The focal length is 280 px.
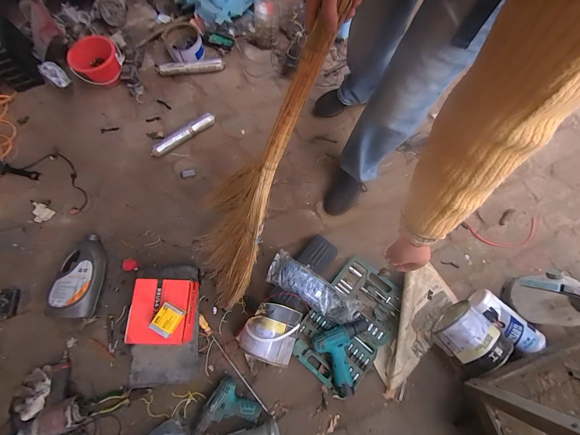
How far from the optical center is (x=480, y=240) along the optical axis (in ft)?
3.37

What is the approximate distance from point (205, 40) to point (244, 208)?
0.94 metres

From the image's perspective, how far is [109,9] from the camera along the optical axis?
4.022 feet

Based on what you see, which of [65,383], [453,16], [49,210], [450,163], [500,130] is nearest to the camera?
[500,130]

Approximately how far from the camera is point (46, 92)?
1.16 metres

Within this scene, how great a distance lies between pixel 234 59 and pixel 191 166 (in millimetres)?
542

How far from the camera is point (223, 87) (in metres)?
1.20

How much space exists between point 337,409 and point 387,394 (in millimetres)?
164

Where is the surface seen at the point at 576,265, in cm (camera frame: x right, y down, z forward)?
(101.8, 17.1, 99.7)

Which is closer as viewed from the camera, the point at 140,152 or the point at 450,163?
the point at 450,163

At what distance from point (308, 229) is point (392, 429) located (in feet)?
2.20

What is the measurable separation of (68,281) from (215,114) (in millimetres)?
772

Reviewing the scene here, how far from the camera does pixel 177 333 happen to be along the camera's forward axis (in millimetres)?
737

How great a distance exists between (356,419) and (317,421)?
0.12 m

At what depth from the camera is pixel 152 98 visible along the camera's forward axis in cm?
116.4

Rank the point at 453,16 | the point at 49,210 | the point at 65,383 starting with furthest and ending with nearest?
the point at 49,210, the point at 65,383, the point at 453,16

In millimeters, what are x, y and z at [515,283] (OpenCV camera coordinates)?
(753, 220, 934)

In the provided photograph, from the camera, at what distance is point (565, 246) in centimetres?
101.0

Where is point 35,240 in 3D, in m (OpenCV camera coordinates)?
(-0.861, 0.079, 0.951)

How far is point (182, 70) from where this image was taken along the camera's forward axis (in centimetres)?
120.0

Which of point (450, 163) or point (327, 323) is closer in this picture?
point (450, 163)

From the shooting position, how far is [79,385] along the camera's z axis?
0.83m

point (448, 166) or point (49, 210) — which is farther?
point (49, 210)
